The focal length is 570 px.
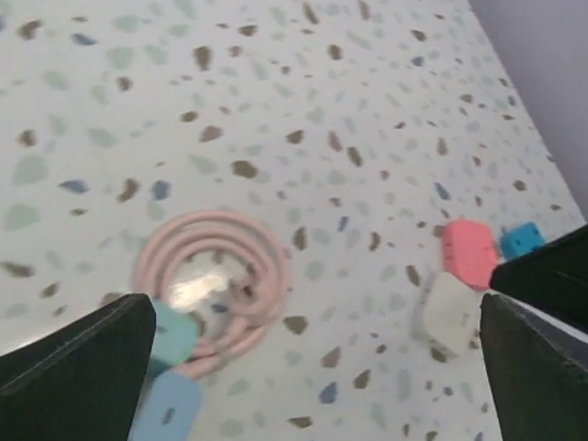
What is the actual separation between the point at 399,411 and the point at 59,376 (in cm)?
37.6

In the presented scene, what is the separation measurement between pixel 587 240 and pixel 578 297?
0.03 meters

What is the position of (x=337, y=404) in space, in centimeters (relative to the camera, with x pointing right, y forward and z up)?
(3.3, 41.5, -13.5)

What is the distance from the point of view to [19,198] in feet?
1.20

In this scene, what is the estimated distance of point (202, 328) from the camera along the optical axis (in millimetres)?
390

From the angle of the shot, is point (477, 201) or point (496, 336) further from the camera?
point (477, 201)

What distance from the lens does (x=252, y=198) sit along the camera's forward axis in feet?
1.46

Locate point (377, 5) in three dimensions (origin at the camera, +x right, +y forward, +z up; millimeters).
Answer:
(91, 602, 234)

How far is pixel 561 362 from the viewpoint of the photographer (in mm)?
92

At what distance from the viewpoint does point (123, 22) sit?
446mm

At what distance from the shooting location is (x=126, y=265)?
381 mm

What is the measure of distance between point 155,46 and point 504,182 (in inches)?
15.06

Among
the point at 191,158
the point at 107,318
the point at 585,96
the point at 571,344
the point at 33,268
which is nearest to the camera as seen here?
the point at 571,344

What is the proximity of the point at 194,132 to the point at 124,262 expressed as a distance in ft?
0.39

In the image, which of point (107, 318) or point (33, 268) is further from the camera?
point (33, 268)

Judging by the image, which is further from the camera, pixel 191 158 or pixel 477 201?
pixel 477 201

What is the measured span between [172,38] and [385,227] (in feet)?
0.78

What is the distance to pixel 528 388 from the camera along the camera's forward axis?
10.7cm

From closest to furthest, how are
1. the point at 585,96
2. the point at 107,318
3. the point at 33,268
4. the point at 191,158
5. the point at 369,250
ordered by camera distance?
the point at 107,318
the point at 33,268
the point at 191,158
the point at 369,250
the point at 585,96

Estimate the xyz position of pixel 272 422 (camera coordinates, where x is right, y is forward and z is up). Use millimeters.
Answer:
(-14, 389, -138)

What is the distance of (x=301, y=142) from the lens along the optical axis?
0.49 m

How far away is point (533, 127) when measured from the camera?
0.66m

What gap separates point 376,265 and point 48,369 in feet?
1.29
